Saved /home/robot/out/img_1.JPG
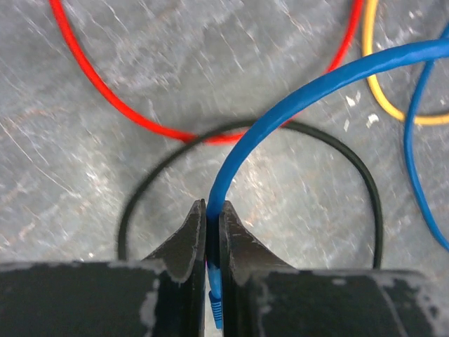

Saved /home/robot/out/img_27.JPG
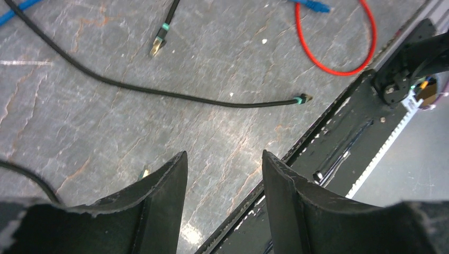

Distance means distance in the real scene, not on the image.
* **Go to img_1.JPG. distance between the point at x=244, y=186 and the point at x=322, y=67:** 9.9cm
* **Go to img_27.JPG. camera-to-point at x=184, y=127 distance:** 30.7cm
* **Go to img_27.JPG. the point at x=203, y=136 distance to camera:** 31.5cm
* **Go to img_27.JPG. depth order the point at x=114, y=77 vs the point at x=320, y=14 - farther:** The point at x=320, y=14
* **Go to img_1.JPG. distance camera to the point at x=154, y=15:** 17.6cm
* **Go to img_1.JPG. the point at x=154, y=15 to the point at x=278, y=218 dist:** 16.4cm
